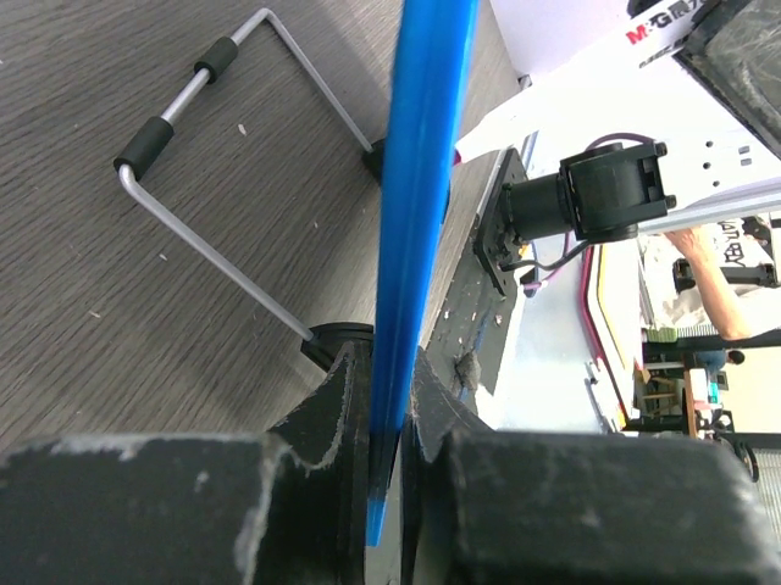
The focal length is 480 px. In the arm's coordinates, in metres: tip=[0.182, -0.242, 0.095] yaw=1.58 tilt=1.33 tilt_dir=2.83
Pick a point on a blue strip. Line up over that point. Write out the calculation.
Blue strip: pixel (437, 27)
Where the gripper would land: (215, 375)
Gap right in the picture ≈ -0.091 m, after correcting for the viewing angle (in raw pixels, the point is right of the landing spot)
Gap up in the picture ≈ 0.007 m
Picture right, in the arm's axes = (cos(yaw), sin(yaw)) = (cos(1.58), sin(1.58)) = (-0.009, 1.000)
Picture up, in the arm's axes = (-sin(yaw), cos(yaw)) = (-1.000, -0.009)
Move = gap right × picture right + gap up × picture up = -0.091 × (-0.009, 1.000) + 0.007 × (-1.000, -0.009) = (-0.006, -0.091) m
Goal = tip + move = (0.182, -0.242) + (-0.006, -0.091) = (0.176, -0.333) m
Length of the move = √((-0.006)² + (-0.091)²) = 0.091 m
Lined up already (within 0.02 m)? 0.091 ≥ 0.02, so no
